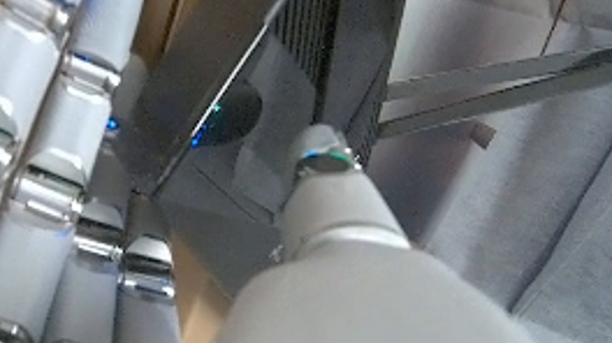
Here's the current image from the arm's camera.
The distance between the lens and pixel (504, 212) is 0.567 m.
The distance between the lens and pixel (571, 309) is 0.552 m.
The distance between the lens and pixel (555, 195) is 0.561 m.
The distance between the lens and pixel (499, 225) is 0.568 m.
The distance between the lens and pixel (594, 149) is 0.557 m.
